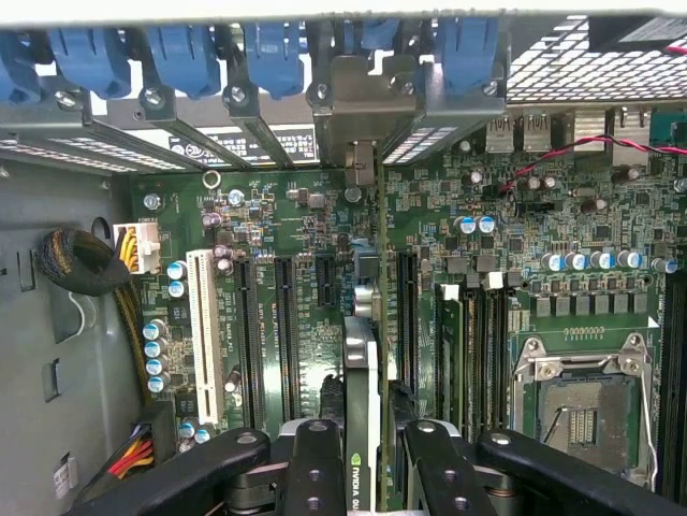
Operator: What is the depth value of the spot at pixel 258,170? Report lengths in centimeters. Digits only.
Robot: 20.8
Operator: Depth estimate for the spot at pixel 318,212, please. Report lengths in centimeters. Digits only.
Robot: 21.3
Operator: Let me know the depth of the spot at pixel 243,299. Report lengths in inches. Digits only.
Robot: 8.5
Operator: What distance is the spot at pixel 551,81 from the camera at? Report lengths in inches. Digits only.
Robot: 5.8
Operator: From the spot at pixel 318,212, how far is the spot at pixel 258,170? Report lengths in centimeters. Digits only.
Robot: 3.6
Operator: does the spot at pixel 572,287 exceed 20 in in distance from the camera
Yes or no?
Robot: No.
